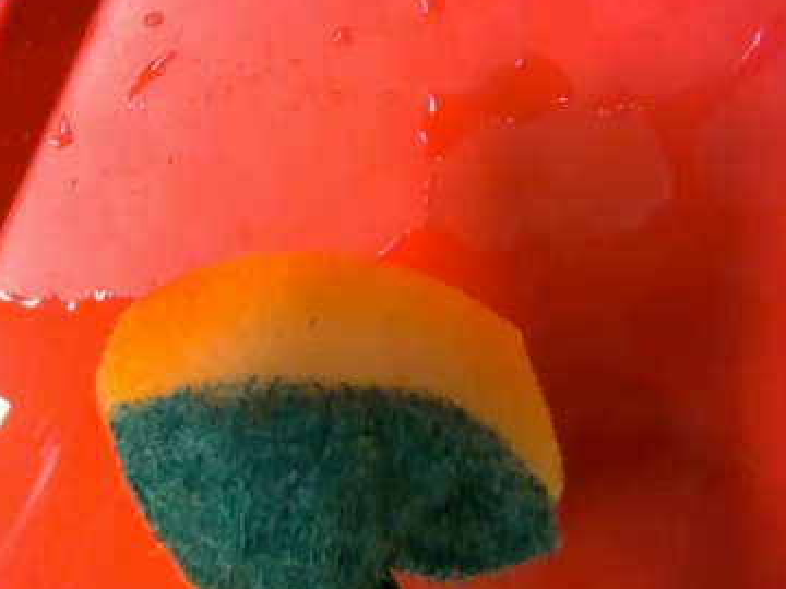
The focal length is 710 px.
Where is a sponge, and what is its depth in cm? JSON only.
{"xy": [322, 398], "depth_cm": 6.9}
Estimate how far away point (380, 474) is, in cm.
6.9
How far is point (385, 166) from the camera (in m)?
0.141
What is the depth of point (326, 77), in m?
0.136
